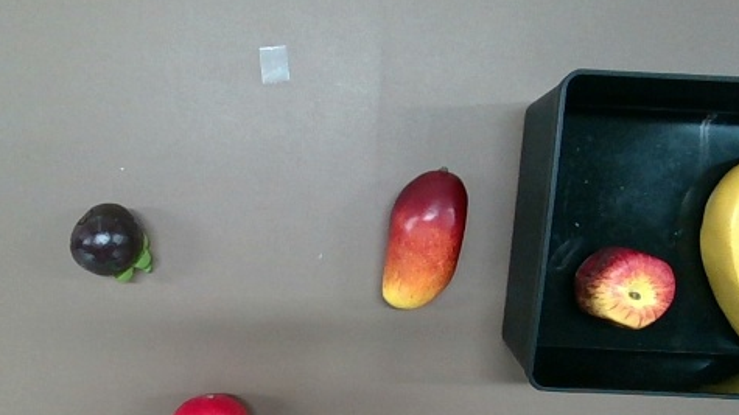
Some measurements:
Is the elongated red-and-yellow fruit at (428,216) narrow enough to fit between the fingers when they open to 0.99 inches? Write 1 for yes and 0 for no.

0

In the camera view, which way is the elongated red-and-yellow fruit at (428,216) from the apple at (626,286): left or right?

left

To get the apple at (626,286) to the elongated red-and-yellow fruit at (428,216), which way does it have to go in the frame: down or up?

up

